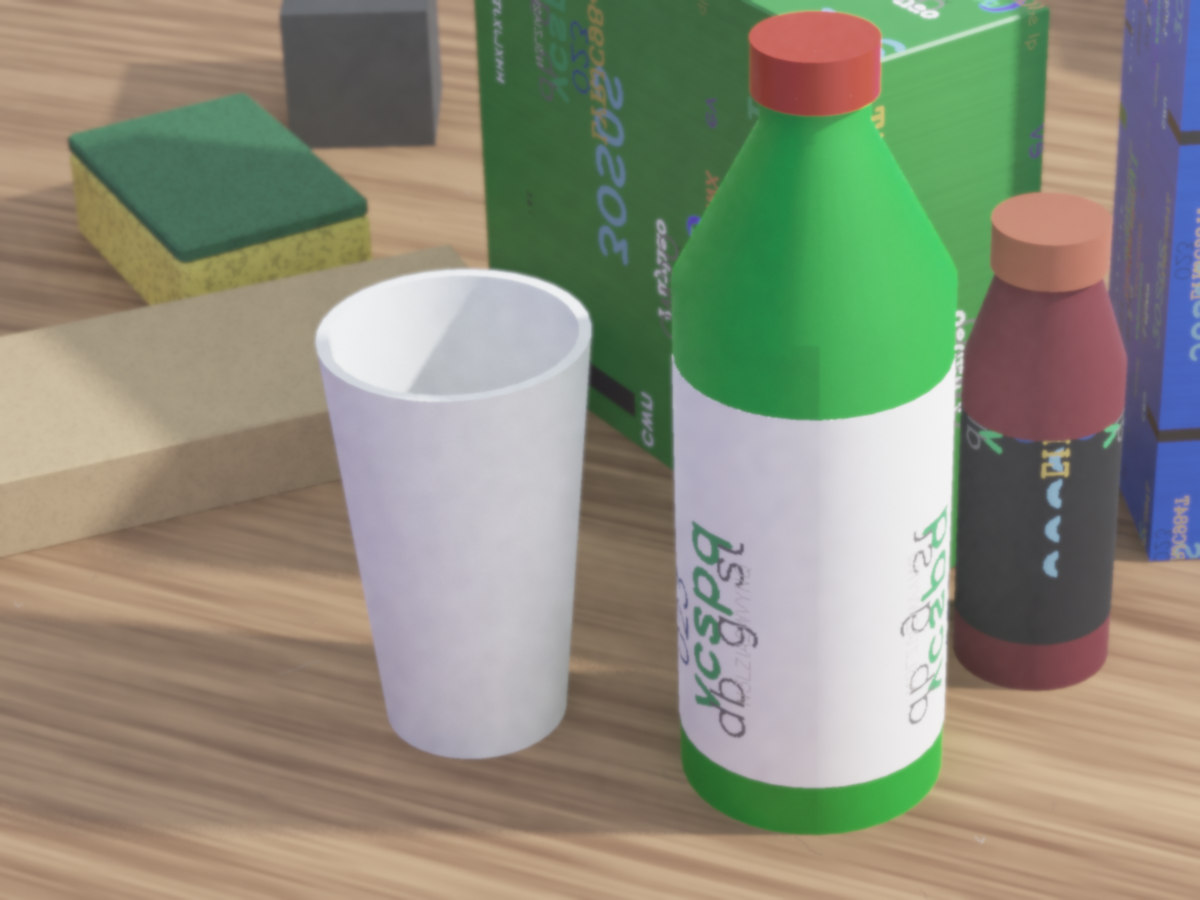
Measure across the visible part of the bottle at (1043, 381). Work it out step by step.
Actual span ~ 13.5 cm
Edges: (1030, 690), (1051, 193)
Span in pixels = sqrt((1051 - 1030)**2 + (690 - 193)**2) = 497 px
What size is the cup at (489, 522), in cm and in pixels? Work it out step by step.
Actual span ~ 12.6 cm
Edges: (441, 271), (532, 744)
Span in pixels = sqrt((532 - 441)**2 + (744 - 271)**2) = 482 px
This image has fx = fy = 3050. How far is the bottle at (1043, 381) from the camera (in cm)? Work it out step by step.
Distance from the camera = focal length * actual span / span in pixels = 3050 * 13.5 / 497 = 82.8 cm
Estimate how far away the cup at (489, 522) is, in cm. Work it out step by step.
Distance from the camera = focal length * actual span / span in pixels = 3050 * 12.6 / 482 = 79.7 cm
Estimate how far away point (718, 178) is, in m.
0.85
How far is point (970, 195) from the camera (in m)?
0.81
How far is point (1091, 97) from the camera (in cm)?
114.6
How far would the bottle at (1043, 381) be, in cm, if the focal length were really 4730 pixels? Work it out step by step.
Distance from the camera = focal length * actual span / span in pixels = 4730 * 13.5 / 497 = 128.5 cm
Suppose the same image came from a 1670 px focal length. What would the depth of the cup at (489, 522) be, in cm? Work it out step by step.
Distance from the camera = focal length * actual span / span in pixels = 1670 * 12.6 / 482 = 43.7 cm
